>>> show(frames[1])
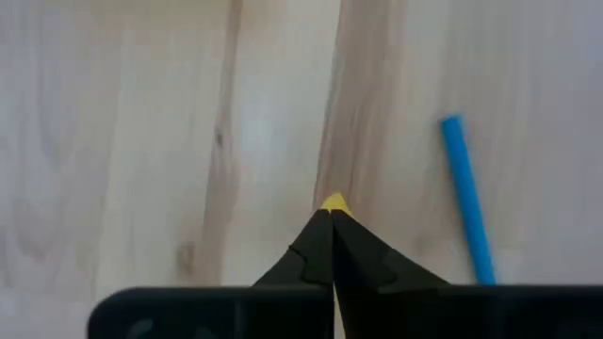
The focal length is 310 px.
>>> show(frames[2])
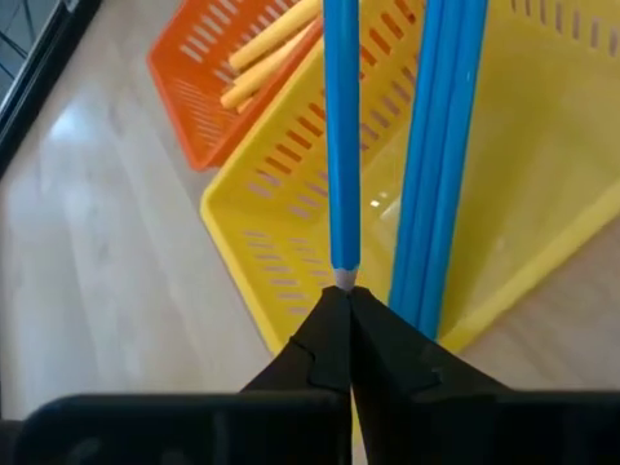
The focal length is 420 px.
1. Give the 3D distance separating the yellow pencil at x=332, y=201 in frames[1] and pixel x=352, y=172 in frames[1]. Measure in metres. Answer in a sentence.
The vector from the yellow pencil at x=332, y=201 in frames[1] to pixel x=352, y=172 in frames[1] has a length of 0.017 metres.
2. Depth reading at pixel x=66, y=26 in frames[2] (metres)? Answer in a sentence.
The depth of pixel x=66, y=26 in frames[2] is 0.500 metres.
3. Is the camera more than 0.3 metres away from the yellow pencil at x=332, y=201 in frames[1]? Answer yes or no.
no
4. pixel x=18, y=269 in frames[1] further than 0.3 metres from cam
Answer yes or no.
no
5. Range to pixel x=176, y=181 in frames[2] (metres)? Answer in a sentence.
The scene depth at pixel x=176, y=181 in frames[2] is 0.300 metres.
